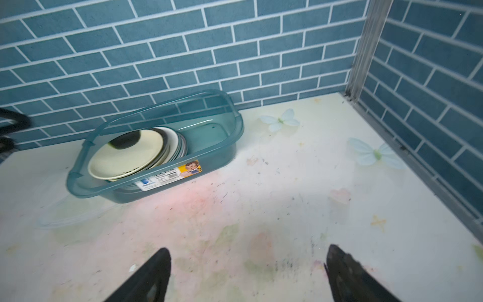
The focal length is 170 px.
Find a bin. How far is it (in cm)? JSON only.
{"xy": [213, 136], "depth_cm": 49.2}
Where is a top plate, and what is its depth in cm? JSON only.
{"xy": [125, 156], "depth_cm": 40.5}
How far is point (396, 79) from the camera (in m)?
0.44
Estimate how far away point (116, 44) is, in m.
0.44
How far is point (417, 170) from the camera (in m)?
0.33
